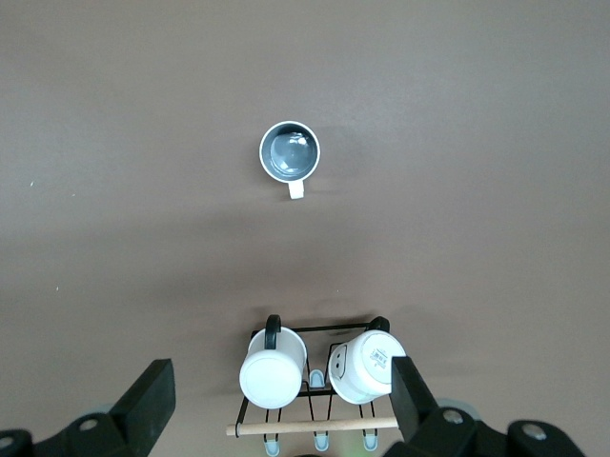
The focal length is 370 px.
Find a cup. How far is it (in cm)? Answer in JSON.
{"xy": [274, 364], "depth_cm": 49.2}
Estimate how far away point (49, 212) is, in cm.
62.4
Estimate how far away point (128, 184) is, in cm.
61.1
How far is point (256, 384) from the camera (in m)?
0.494
